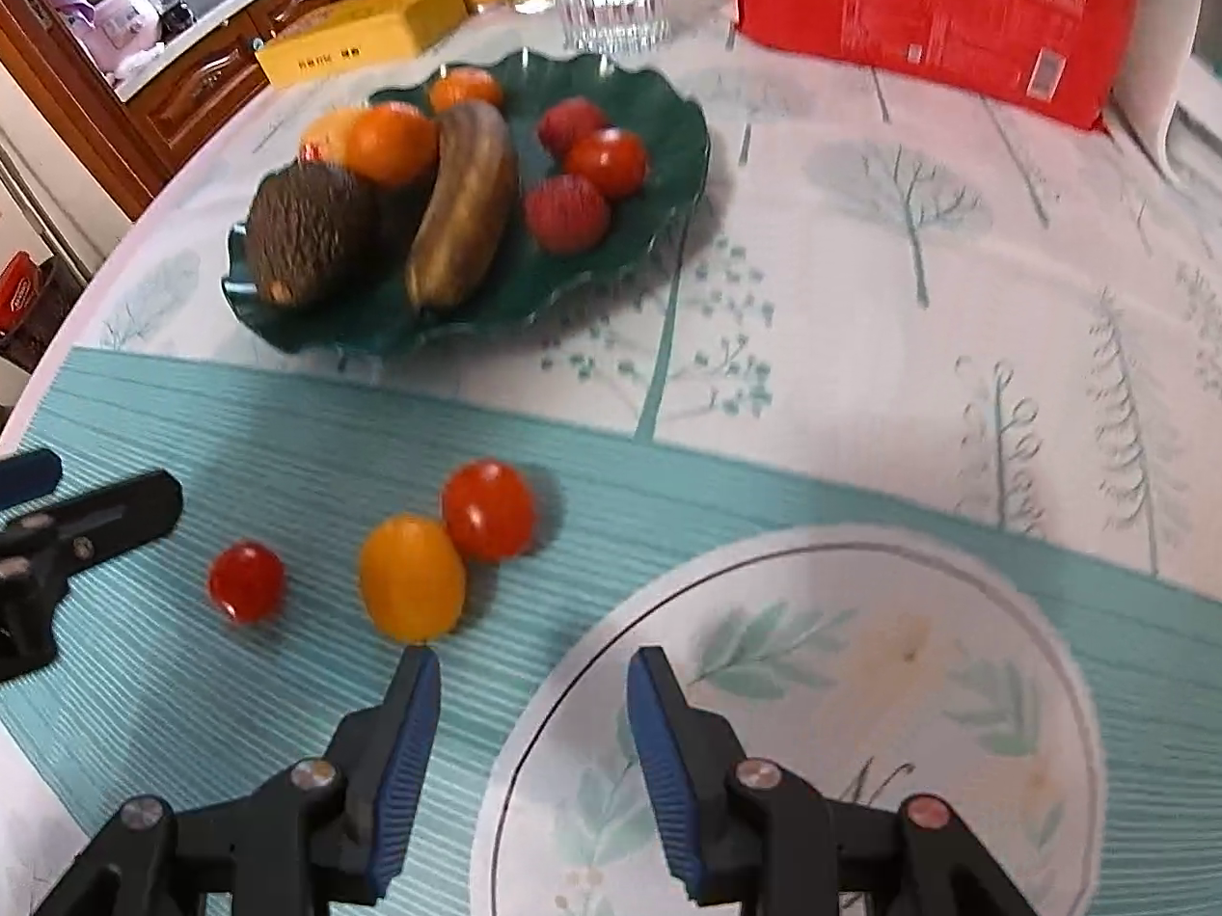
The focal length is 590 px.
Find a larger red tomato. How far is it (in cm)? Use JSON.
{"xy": [489, 509], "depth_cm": 16.7}
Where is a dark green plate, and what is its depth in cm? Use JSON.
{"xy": [667, 163], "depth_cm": 21.9}
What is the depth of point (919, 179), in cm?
21.2
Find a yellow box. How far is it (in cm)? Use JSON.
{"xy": [366, 31], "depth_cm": 35.4}
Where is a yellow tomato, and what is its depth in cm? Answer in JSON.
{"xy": [413, 579], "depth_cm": 15.9}
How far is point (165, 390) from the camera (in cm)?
26.3
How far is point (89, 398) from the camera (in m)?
0.286
